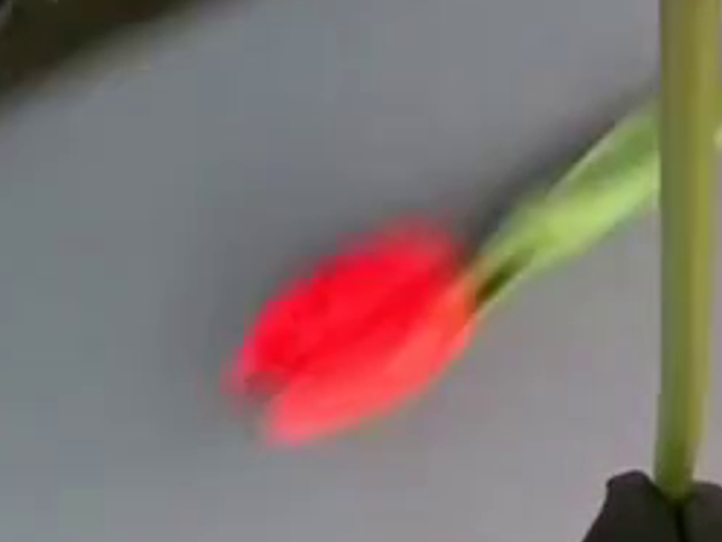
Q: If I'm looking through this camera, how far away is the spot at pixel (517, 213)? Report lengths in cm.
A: 22.8 cm
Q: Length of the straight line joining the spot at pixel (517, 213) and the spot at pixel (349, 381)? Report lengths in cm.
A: 6.3 cm
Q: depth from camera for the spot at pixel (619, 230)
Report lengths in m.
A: 0.229 m
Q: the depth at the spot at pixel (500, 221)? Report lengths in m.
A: 0.227 m
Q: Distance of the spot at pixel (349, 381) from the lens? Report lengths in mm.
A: 197 mm
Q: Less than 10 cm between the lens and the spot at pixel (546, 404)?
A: nope
